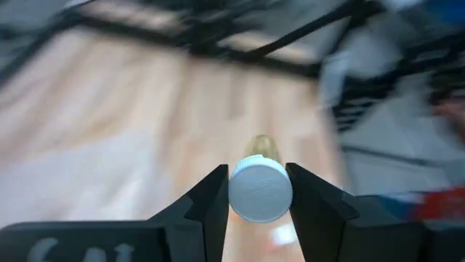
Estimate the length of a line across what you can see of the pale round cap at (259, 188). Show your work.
Real size ≈ 2.3 cm
Edge pixels: (229, 188), (291, 188)
Size in pixels = 291 − 229 = 62 px
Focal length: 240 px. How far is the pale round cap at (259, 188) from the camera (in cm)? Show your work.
Distance from the camera = focal length × real size ÷ size in pixels = 240 × 2.3 ÷ 62 = 8.9 cm
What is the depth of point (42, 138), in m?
0.410
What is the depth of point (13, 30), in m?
0.537
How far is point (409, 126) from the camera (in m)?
1.936
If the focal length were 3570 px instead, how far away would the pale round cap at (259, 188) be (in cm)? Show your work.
Distance from the camera = focal length × real size ÷ size in pixels = 3570 × 2.3 ÷ 62 = 132.4 cm
